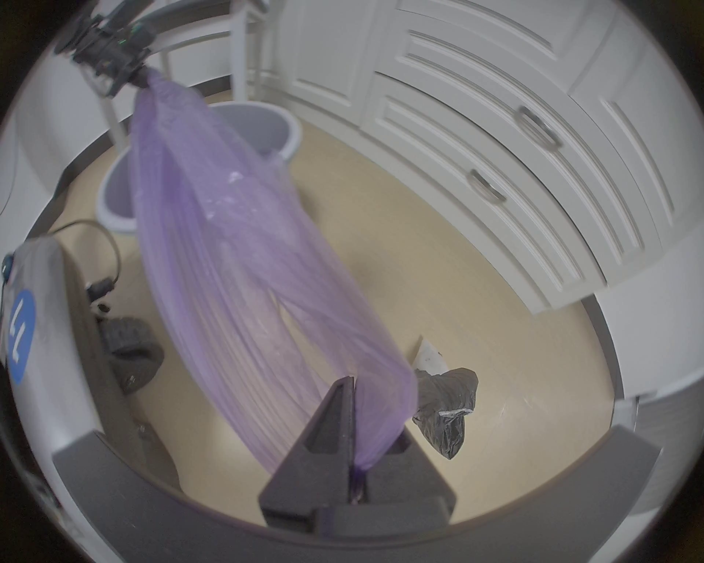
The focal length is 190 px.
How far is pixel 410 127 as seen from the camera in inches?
15.52

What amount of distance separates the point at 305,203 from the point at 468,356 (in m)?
0.511

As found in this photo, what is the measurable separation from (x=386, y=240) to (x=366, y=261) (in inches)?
3.20

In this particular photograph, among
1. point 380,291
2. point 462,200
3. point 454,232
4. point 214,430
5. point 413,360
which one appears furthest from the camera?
point 454,232

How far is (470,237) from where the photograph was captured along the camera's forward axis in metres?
0.493

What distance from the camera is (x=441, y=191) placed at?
46.8 cm

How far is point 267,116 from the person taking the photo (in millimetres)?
177

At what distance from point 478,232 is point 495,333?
0.909ft

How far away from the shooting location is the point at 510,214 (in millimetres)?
363

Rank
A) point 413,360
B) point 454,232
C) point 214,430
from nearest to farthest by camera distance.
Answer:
point 214,430 → point 413,360 → point 454,232

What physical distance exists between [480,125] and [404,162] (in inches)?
9.24

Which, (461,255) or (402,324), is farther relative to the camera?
(461,255)

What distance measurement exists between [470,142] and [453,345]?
45.7 cm

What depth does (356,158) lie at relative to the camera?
0.549 m

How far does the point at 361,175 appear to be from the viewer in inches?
20.28

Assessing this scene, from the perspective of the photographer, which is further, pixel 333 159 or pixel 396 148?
pixel 333 159

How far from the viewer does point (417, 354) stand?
1.050 ft

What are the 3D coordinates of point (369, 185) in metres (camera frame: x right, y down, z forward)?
(0.051, -0.274, 0.502)

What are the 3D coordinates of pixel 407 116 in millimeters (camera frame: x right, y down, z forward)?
(142, -422, 378)

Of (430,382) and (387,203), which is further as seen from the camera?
(387,203)

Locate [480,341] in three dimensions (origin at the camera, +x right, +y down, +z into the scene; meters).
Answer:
(0.306, 0.140, 0.387)

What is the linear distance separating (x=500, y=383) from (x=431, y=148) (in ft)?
2.008

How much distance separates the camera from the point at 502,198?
0.353 metres
